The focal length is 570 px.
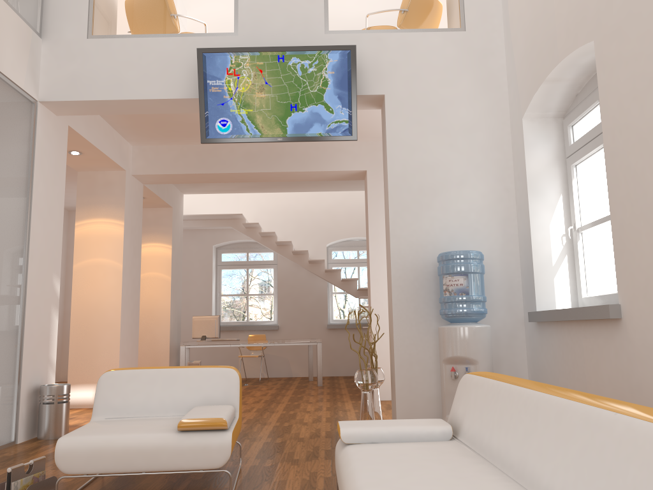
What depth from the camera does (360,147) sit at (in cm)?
761

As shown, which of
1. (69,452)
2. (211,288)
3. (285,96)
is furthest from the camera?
(211,288)

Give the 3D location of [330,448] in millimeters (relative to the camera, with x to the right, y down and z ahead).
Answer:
(31, 1534, 4259)

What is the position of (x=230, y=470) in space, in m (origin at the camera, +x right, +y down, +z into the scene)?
(-0.62, 1.45, 3.65)

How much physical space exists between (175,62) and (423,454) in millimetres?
4217

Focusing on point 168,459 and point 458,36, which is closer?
point 168,459

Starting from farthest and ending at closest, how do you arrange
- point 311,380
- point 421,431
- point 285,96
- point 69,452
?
point 311,380
point 285,96
point 69,452
point 421,431

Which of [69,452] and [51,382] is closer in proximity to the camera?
[69,452]

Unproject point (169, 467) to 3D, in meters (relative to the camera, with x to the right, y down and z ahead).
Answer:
(-0.82, 1.17, 2.97)

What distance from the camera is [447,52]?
5199 mm

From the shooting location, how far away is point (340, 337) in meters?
11.1

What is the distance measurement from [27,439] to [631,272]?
483cm

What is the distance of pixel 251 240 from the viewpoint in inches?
452

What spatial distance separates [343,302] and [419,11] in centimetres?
880

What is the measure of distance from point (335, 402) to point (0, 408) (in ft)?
12.3

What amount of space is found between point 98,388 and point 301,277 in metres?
7.77

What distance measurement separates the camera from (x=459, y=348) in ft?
14.3

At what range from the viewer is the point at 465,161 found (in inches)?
199

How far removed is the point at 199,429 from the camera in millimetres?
3052

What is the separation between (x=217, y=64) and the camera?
4942 millimetres

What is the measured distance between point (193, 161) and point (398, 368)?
4284 mm

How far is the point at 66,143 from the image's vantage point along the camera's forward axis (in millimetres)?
5673
